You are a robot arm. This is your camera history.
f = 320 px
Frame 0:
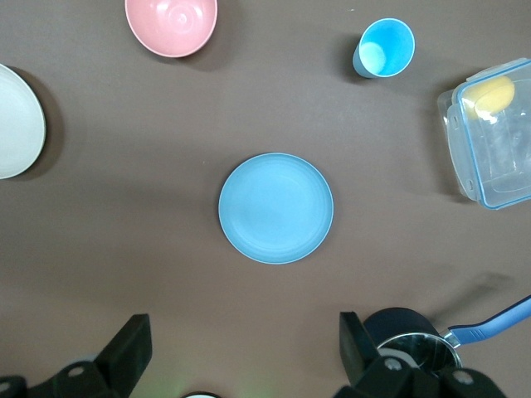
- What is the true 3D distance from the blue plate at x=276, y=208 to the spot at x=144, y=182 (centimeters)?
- 24 cm
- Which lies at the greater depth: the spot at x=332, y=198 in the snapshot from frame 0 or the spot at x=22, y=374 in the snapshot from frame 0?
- the spot at x=22, y=374 in the snapshot from frame 0
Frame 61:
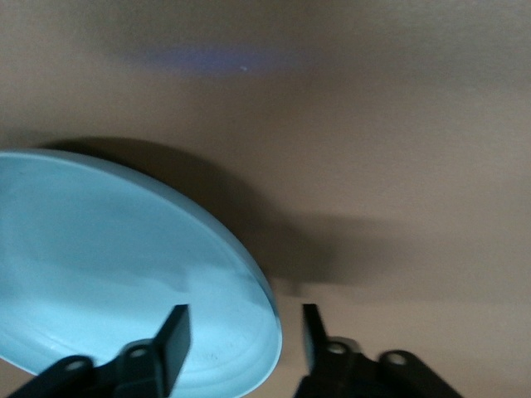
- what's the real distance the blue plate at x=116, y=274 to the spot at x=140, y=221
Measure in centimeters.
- 5 cm
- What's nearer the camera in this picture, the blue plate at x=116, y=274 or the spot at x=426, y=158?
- the spot at x=426, y=158
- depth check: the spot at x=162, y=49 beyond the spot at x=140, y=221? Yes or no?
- no
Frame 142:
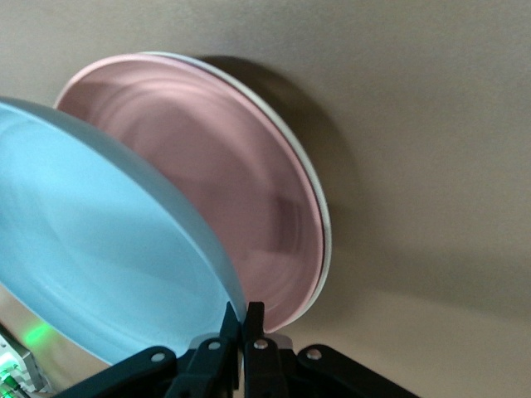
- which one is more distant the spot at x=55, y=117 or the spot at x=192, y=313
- the spot at x=192, y=313
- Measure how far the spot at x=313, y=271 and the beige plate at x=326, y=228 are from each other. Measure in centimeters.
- 3 cm
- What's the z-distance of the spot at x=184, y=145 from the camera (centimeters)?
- 21 cm
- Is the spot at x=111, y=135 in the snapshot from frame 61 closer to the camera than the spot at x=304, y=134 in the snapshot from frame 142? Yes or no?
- yes
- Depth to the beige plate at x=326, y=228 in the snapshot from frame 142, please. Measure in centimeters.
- 17 cm
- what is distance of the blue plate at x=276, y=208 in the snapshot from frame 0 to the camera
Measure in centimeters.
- 58 cm
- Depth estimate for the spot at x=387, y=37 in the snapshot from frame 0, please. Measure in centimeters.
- 49 cm
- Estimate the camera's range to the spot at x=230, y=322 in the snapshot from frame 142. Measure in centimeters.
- 14 cm
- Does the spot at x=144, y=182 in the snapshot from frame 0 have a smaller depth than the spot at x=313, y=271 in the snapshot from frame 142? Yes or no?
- no
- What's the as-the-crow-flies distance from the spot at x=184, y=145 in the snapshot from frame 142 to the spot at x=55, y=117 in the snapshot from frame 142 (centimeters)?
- 9 cm
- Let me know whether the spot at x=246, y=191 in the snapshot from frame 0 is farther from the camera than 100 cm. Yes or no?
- no
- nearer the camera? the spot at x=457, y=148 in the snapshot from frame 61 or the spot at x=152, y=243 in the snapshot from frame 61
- the spot at x=457, y=148 in the snapshot from frame 61
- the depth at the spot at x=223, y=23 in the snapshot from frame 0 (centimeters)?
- 52 cm
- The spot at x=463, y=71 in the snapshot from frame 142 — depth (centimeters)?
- 13 cm
